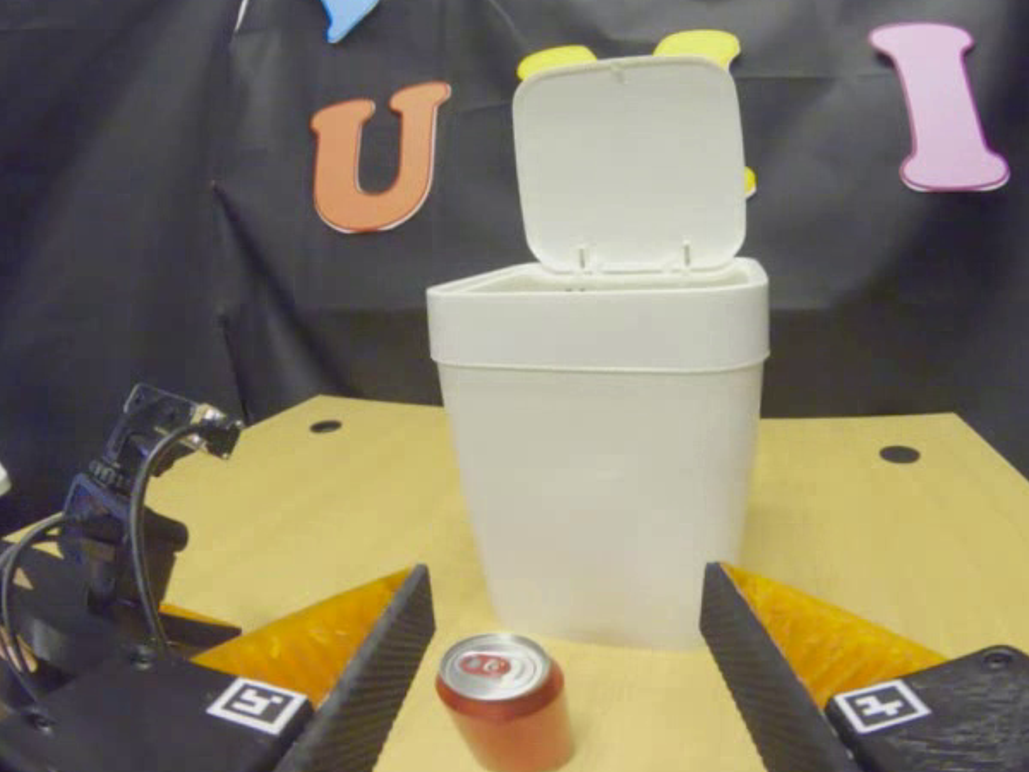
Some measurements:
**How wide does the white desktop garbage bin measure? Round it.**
0.18 meters

